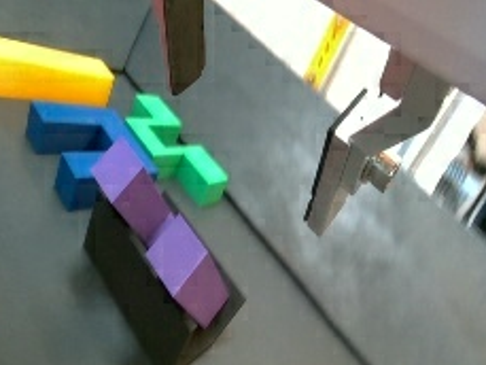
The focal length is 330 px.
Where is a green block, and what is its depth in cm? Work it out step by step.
Location: (198, 172)
Opposite edges: (186, 188), (214, 163)
Size in the image = √((214 − 186)² + (188 − 163)²) = 38 px
Physical size ≈ 4.8 cm
Depth = focal length × physical size ÷ size in the image = 330 × 4.8 ÷ 38 = 41.7 cm
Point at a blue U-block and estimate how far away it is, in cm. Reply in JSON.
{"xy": [81, 134], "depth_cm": 36.5}
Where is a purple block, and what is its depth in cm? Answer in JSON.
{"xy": [177, 255], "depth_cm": 21.2}
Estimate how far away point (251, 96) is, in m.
0.536
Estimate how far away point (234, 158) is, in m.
0.503
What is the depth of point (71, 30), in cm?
49.8
